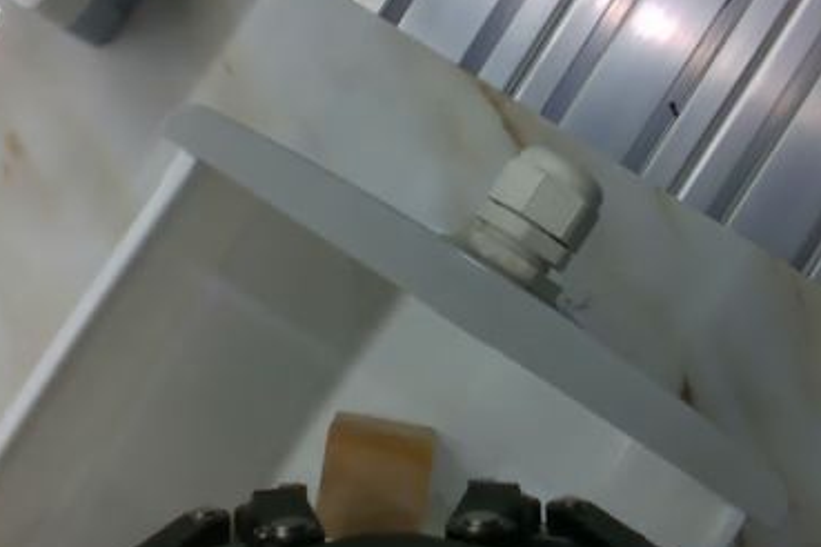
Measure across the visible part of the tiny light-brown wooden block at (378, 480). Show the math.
Physical span ≈ 2.9 cm
Edge pixels: (324, 472), (427, 488)
Apparent span = sqrt((427 - 324)^2 + (488 - 472)^2) = 104 px
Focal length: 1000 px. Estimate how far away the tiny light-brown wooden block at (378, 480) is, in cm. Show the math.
Depth = focal length * physical span / apparent span = 1000 * 2.9 / 104 = 27.9 cm
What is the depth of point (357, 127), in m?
0.41
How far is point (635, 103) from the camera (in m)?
0.42
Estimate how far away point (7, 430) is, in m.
0.23
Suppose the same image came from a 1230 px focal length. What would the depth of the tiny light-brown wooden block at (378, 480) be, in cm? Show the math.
Depth = focal length * physical span / apparent span = 1230 * 2.9 / 104 = 34.3 cm
